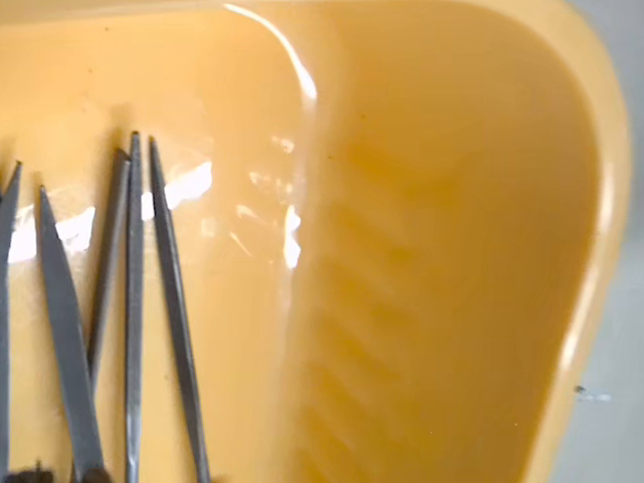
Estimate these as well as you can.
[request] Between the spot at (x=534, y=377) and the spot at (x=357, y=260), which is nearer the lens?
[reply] Comparing the spot at (x=357, y=260) and the spot at (x=534, y=377), the smaller distance from the camera belongs to the spot at (x=534, y=377).
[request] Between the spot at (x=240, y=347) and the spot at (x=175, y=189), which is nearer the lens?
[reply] Comparing the spot at (x=175, y=189) and the spot at (x=240, y=347), the smaller distance from the camera belongs to the spot at (x=175, y=189).
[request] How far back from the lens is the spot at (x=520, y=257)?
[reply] The spot at (x=520, y=257) sits 15.4 centimeters from the camera.
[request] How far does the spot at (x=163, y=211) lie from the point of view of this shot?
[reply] The spot at (x=163, y=211) appears at a camera distance of 16.3 centimeters.
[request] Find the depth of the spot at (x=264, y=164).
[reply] The z-distance from the camera to the spot at (x=264, y=164) is 17.5 centimeters.
